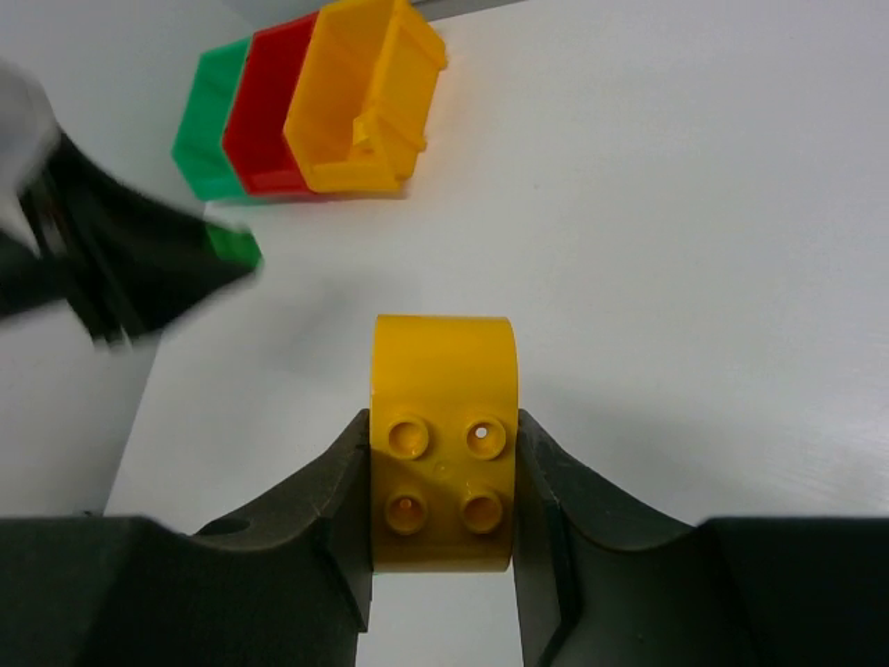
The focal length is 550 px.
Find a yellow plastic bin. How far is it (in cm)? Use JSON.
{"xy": [343, 121], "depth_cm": 58.0}
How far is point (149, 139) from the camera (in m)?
0.752
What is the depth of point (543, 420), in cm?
39.3
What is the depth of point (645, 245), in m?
0.380
